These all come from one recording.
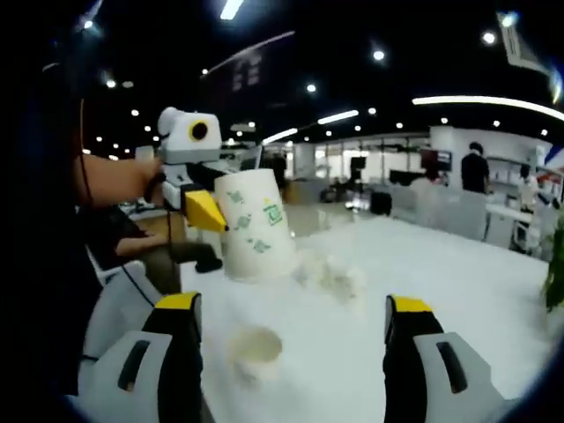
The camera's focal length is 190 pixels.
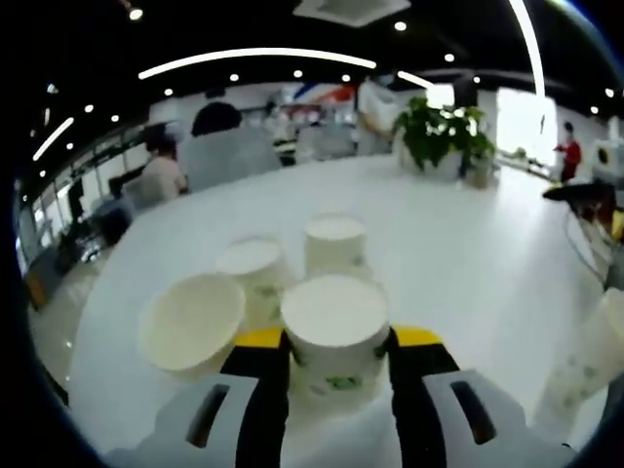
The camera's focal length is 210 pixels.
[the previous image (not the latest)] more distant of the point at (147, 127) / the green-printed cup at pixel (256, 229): The point at (147, 127)
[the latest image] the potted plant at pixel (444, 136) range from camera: 1.7 feet
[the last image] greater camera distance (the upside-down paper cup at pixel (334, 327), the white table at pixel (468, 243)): The white table
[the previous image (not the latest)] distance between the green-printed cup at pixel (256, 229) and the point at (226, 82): 2.7 feet
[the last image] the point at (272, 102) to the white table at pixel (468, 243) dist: 16.8 feet
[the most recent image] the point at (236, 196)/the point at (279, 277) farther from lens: The point at (236, 196)
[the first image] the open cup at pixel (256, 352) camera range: 0.6 feet
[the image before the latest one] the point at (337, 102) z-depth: 12.2 feet
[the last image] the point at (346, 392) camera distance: 0.3 feet
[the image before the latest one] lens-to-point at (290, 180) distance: 18.3 feet
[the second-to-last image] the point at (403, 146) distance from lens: 14.6 feet
